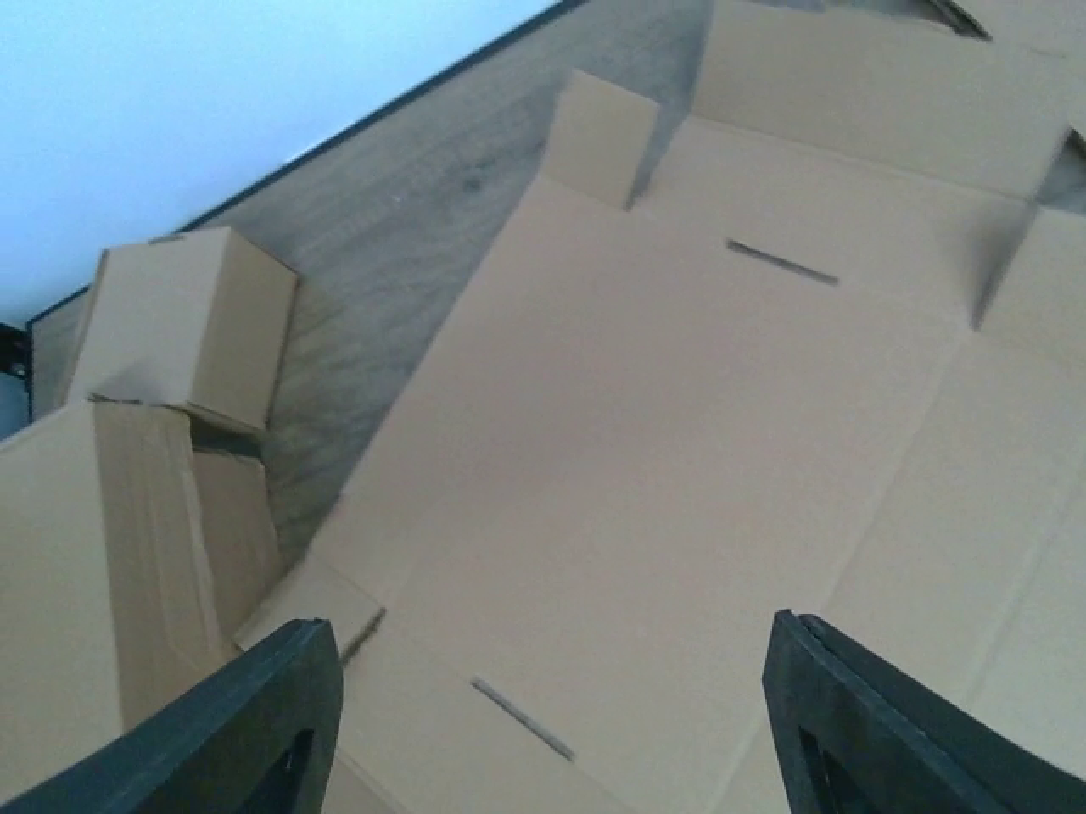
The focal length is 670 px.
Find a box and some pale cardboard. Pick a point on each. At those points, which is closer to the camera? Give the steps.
Box: pixel (187, 317), depth ≈ 37.8 cm
Pale cardboard: pixel (925, 100), depth ≈ 32.7 cm
Comparison: 32.7 < 37.8
Closer: pale cardboard
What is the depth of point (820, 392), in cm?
31.0
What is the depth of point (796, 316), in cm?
32.5
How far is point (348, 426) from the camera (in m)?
0.40
